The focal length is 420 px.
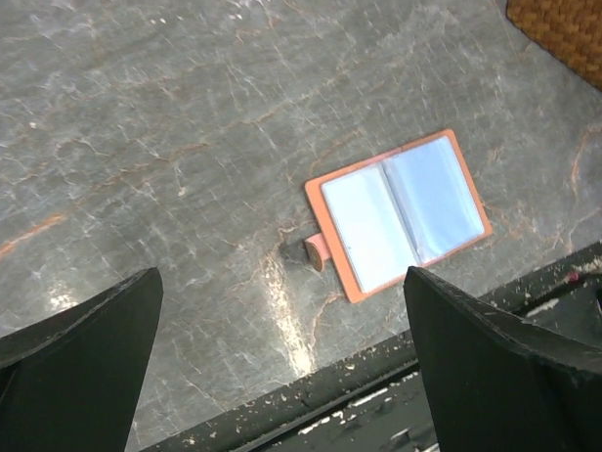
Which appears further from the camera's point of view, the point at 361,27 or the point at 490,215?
the point at 490,215

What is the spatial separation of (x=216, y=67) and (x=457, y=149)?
0.739 feet

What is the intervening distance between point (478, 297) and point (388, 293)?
95mm

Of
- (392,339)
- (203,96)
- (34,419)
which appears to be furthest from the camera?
(392,339)

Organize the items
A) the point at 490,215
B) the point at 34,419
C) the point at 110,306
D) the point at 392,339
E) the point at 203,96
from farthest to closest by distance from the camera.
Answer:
the point at 490,215 > the point at 392,339 > the point at 203,96 > the point at 110,306 > the point at 34,419

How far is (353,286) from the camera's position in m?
0.341

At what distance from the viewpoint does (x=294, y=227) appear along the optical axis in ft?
1.093

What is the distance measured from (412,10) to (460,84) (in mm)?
83

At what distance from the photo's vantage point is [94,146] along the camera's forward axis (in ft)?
0.943

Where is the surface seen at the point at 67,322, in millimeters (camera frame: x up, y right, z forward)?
(-22, -53, 93)

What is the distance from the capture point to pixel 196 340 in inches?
11.70

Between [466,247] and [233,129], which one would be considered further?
[466,247]

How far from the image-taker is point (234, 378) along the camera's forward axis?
0.304 meters

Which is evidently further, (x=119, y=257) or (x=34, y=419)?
(x=119, y=257)

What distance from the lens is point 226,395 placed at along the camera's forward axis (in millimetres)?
300

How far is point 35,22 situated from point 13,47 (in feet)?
0.077

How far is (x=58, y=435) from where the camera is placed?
80 millimetres

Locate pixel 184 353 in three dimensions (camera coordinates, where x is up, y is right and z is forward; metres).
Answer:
(-0.089, -0.082, 0.293)

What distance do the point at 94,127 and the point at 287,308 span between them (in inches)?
7.50

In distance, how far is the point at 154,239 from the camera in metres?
0.295

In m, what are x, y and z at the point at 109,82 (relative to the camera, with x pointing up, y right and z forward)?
(0.102, -0.136, 0.296)

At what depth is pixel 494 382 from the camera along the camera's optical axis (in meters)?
0.087

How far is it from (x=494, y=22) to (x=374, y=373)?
1.206ft
